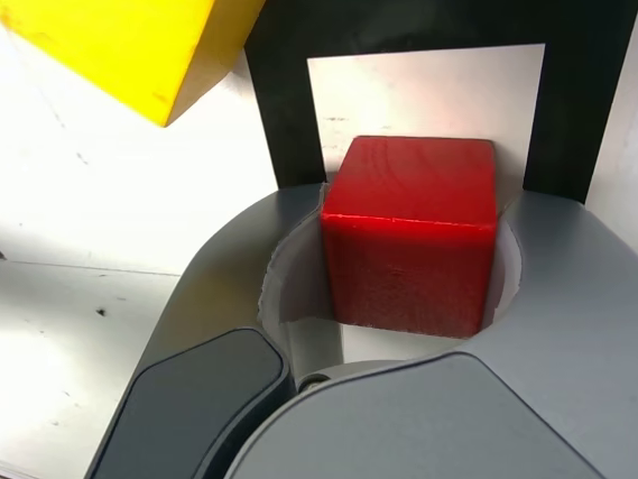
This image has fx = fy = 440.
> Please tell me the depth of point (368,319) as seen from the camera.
Around 120 mm
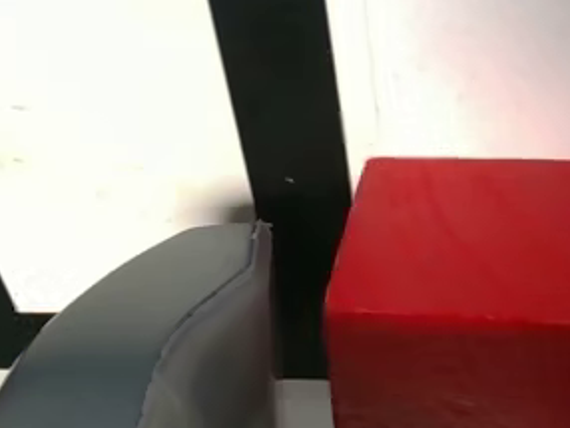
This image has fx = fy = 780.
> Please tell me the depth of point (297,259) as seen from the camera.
Around 148 mm
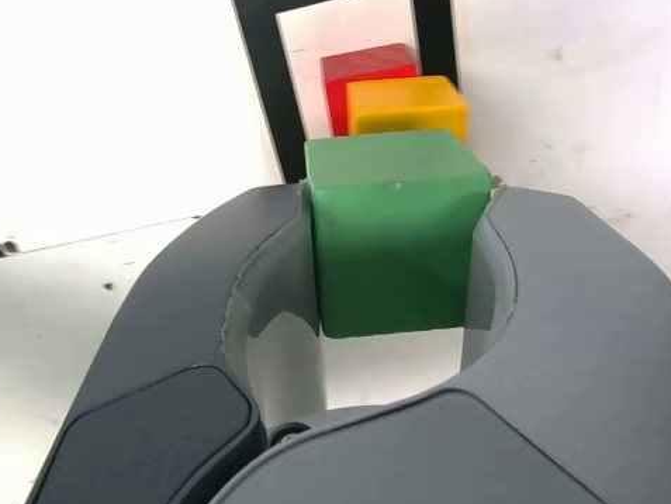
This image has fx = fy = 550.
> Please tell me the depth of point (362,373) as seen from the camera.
Around 376 mm
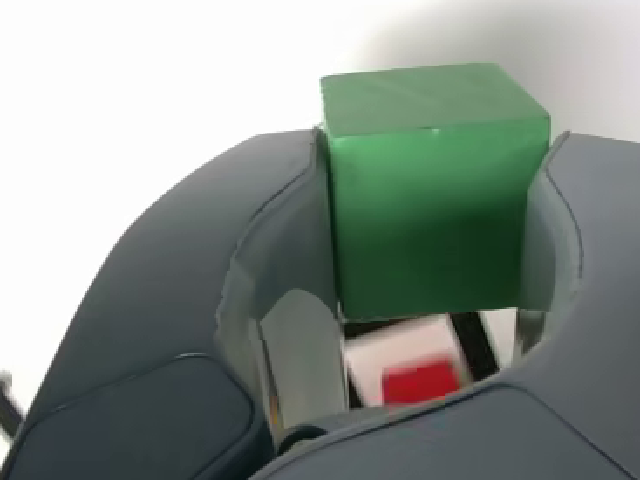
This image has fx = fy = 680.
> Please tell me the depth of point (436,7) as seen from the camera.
Around 298 mm
